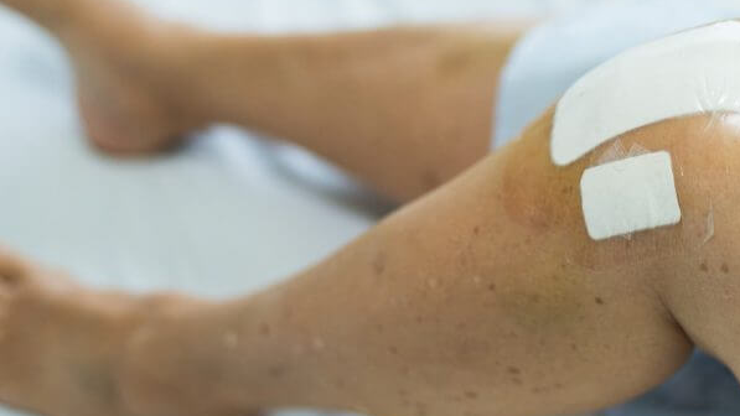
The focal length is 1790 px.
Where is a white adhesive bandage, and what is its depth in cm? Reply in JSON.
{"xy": [739, 88], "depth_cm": 91.8}
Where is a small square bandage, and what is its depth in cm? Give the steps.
Location: (630, 196)
Edge pixels: (583, 211), (673, 181)
Apparent size = sqrt((673 - 583)^2 + (211 - 181)^2) = 95 px
Actual size: about 4.9 cm
Distance = focal length * actual size / apparent size = 1790 * 4.9 / 95 = 92.3 cm
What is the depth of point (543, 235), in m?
0.941
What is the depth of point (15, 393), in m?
1.226
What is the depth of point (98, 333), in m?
1.201
